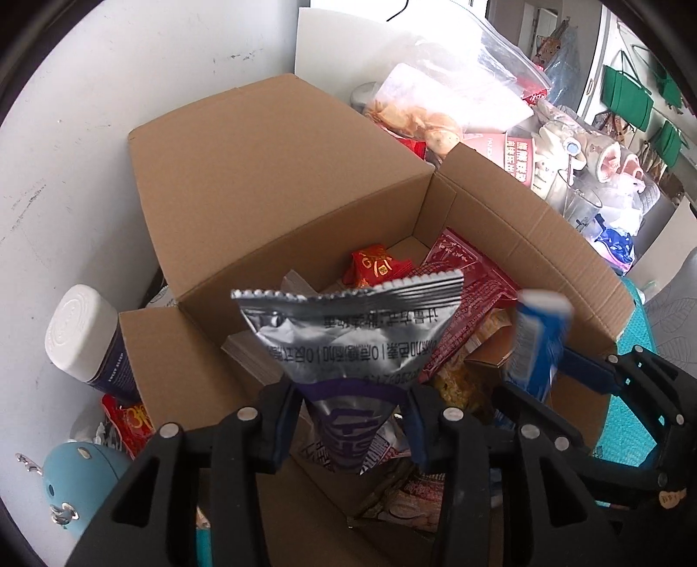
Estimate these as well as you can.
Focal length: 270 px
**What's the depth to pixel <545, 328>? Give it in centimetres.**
roughly 10 cm

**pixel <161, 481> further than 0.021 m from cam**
yep

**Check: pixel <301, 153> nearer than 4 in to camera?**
nope

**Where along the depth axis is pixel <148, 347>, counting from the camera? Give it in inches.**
roughly 4 in

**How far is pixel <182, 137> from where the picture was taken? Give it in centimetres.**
roughly 18 cm

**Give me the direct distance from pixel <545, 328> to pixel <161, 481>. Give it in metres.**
roughly 0.16 m

